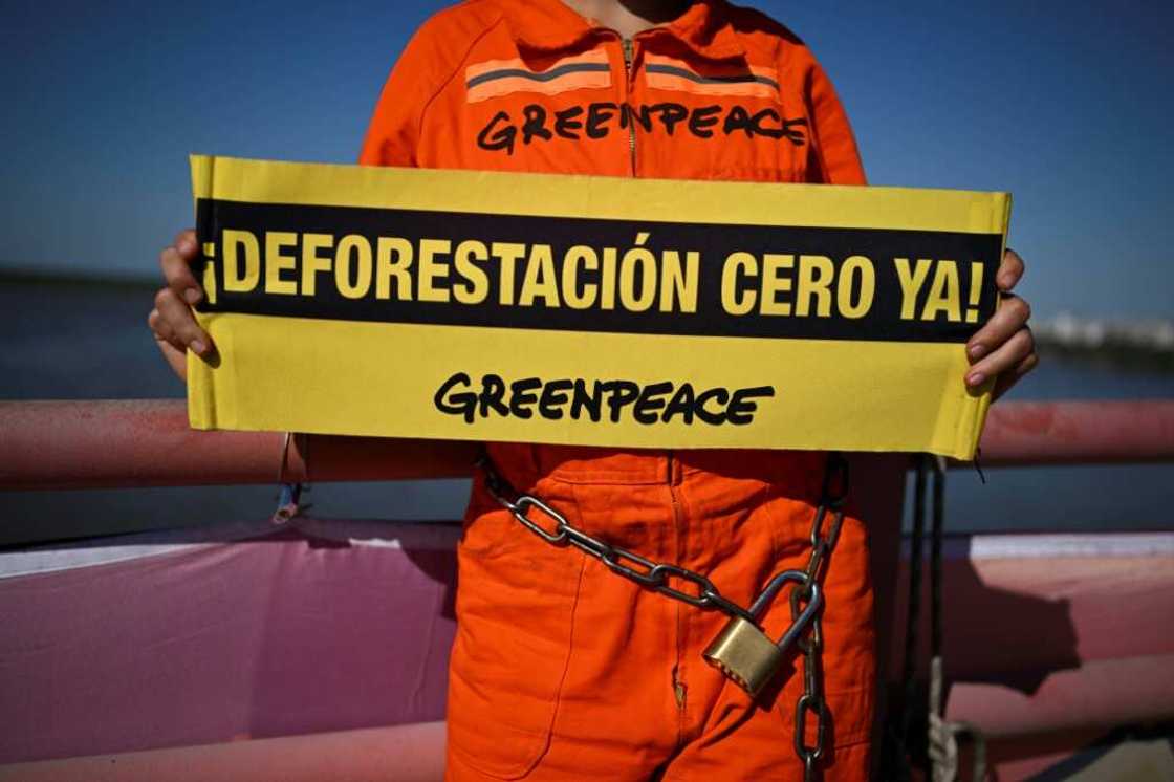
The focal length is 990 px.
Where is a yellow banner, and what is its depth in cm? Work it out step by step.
Pixel: (593, 309)
Edges: (212, 297), (980, 321)
Size in pixels = √((980 - 212)² + (321 - 297)²) = 768 px
Real size ≈ 62.3 cm
Depth = focal length · real size / size in pixels = 990 · 62.3 / 768 = 80.3 cm
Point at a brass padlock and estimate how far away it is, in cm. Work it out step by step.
Pixel: (754, 643)
Edges: (727, 676), (807, 577)
Size in pixels = √((807 - 727)² + (676 - 577)²) = 127 px
Real size ≈ 10.1 cm
Depth = focal length · real size / size in pixels = 990 · 10.1 / 127 = 78.7 cm
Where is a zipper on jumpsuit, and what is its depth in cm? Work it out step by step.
Pixel: (668, 456)
Edges: (626, 38), (682, 710)
Size in pixels = √((682 - 626)² + (710 - 38)²) = 674 px
Real size ≈ 57.3 cm
Depth = focal length · real size / size in pixels = 990 · 57.3 / 674 = 84.2 cm
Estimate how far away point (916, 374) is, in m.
0.831
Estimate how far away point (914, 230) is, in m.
0.810
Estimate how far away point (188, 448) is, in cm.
88.5
